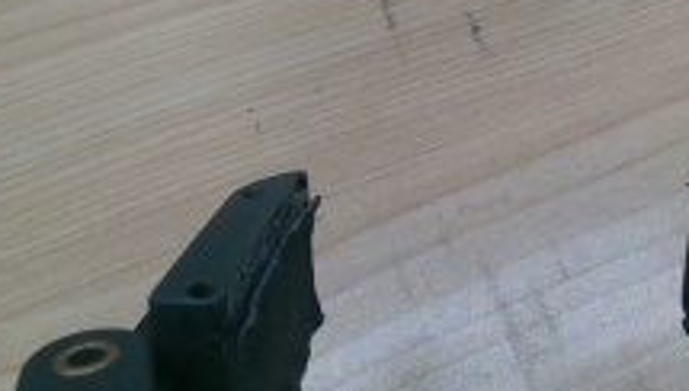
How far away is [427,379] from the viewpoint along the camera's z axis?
0.502 feet

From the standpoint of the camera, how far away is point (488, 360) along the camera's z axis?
15.1cm

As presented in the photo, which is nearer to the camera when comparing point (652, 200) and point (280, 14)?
point (652, 200)

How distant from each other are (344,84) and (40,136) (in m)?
0.085

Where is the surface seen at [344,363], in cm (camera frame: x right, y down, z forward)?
(0.1, 3.8, 15.8)

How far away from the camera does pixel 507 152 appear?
17.0 cm

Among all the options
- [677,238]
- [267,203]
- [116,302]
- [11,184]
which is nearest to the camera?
[267,203]

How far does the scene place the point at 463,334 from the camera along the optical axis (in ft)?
0.508

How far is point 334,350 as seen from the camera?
6.30 inches

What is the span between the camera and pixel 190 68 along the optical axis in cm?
20.0

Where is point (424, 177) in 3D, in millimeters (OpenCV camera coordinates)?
(20, -4, 172)

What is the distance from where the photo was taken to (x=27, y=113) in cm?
20.6

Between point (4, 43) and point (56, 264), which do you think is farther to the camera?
point (4, 43)

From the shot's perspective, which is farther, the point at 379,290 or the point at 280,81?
the point at 280,81

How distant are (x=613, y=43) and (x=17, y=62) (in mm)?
169

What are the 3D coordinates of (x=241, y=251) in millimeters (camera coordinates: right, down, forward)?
(-11, 6, 81)

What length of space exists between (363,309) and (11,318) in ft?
0.288

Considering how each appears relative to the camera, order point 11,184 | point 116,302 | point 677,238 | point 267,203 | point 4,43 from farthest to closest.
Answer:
point 4,43 → point 11,184 → point 116,302 → point 677,238 → point 267,203

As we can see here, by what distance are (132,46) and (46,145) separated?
0.036 meters

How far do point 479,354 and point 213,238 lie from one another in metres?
0.087

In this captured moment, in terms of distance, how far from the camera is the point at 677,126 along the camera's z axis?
162 mm

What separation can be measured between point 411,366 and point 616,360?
0.147 feet

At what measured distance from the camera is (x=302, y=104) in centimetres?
18.8
